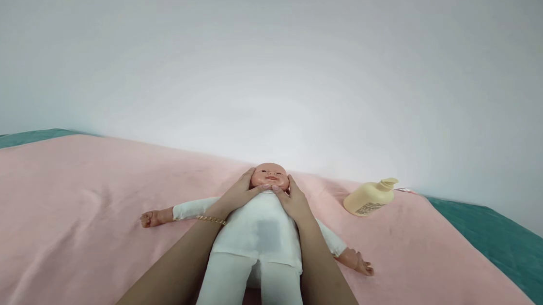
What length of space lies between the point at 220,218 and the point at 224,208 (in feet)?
0.074

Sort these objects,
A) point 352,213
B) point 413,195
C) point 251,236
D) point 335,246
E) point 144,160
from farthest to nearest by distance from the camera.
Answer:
point 413,195, point 144,160, point 352,213, point 335,246, point 251,236

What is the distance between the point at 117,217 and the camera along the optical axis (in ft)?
0.985

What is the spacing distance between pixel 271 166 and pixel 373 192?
26.2 cm

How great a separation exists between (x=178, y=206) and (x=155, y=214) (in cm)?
4.5

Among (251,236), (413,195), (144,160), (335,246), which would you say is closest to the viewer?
(251,236)

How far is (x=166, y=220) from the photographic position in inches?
11.66

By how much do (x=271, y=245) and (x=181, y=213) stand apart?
19.5 cm

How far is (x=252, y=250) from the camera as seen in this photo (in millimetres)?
239

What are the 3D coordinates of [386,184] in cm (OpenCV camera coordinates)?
(27.0, 10.0, 36.4)

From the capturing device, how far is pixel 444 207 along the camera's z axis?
57.6cm

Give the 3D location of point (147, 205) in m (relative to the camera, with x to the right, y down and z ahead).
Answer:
(-0.287, 0.162, 0.340)

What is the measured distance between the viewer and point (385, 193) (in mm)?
370

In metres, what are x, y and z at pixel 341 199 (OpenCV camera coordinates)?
(0.219, 0.194, 0.479)

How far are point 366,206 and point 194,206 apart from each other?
416 millimetres

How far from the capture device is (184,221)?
0.320m

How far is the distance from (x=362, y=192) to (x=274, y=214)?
242mm

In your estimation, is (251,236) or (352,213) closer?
(251,236)

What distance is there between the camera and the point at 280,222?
293 mm

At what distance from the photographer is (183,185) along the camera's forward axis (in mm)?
411

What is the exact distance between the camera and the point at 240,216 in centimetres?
29.1

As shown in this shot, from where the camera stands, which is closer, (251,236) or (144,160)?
(251,236)
